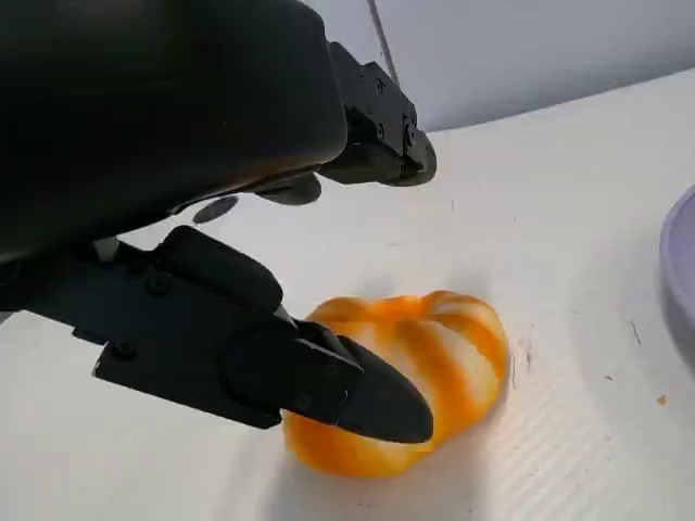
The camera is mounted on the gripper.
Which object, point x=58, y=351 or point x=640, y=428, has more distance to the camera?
point x=58, y=351
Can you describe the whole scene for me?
A black robotic gripper reaches in from the left over a pale, slightly marked surface. Beneath it sits a lumpy orange and cream object, and the edge of a light purple item shows at the right. A greyish wall or panel runs along the back.
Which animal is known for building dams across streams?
The beaver is known for building dams across streams.
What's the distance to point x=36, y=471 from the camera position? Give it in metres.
0.258
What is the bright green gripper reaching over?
The gripper is black, not green.
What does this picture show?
It shows a dark mechanical gripper close to a rounded, ridged item with orange and whitish colouring on a light tabletop.
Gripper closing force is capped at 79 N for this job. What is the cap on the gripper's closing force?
The closing force is capped at 79 N.
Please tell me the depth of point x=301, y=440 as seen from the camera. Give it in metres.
0.173
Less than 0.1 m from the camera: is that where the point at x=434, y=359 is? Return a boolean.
False
